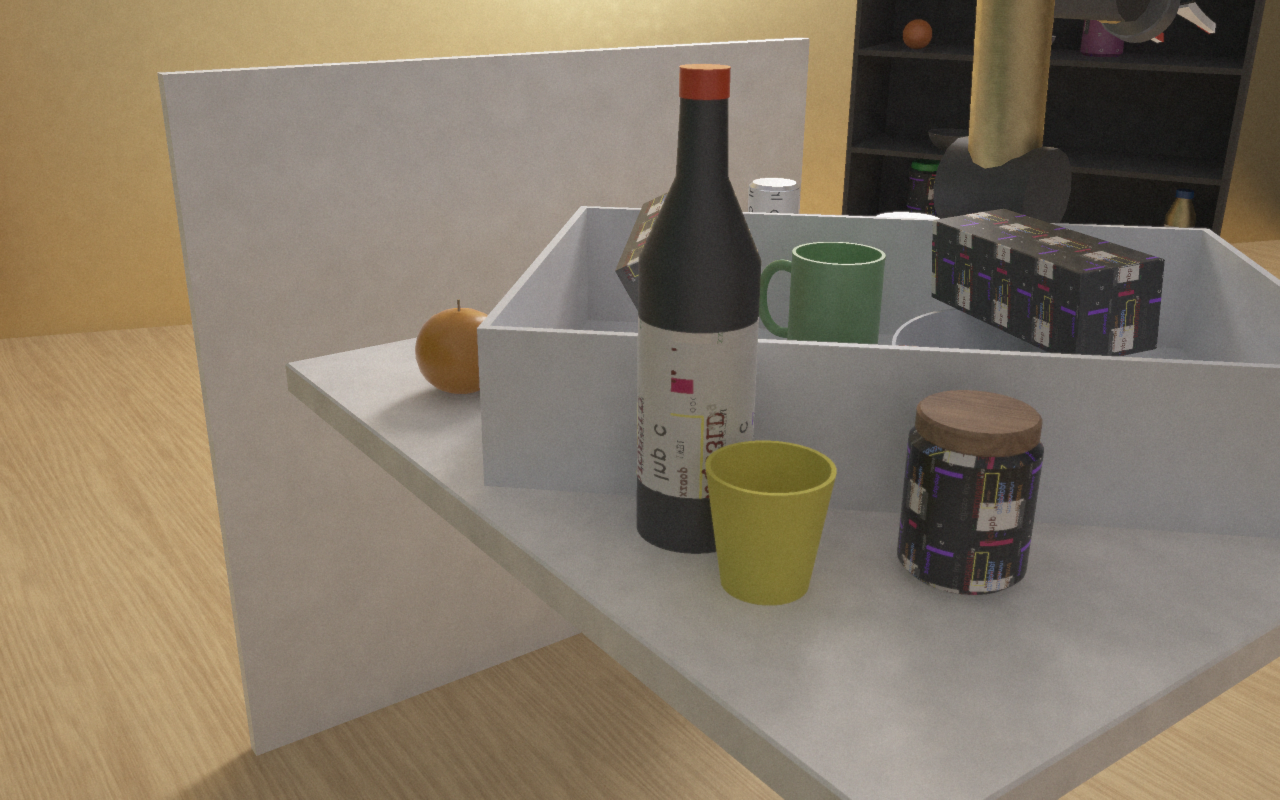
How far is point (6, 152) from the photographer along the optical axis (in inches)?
113.08

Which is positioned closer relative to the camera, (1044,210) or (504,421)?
(504,421)

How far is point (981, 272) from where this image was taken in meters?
0.970

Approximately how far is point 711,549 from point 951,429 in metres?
0.175

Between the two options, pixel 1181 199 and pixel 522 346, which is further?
pixel 1181 199

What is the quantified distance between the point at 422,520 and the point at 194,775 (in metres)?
0.418

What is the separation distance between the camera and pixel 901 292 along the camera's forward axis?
1.155 m

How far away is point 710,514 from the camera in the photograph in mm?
748

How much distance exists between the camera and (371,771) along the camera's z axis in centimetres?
146.9

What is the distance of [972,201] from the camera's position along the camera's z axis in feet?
3.899

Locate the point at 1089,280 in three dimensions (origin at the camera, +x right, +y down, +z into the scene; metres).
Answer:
(0.327, -0.087, 0.851)

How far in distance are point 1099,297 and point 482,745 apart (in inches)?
39.39

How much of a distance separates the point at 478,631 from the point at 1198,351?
1004mm

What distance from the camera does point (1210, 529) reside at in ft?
2.582

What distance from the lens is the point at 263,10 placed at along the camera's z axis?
292.7 centimetres

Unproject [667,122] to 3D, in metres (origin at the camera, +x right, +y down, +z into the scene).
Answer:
(0.037, -0.373, 1.572)

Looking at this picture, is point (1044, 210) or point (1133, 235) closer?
point (1133, 235)
